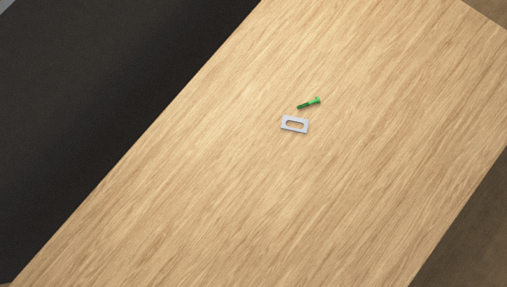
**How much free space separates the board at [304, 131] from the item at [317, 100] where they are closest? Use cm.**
2.3

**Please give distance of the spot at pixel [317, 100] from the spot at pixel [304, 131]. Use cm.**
10.2

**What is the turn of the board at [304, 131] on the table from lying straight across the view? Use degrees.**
13

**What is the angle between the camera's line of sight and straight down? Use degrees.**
12

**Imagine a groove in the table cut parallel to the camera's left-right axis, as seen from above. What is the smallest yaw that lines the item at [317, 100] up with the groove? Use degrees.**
21

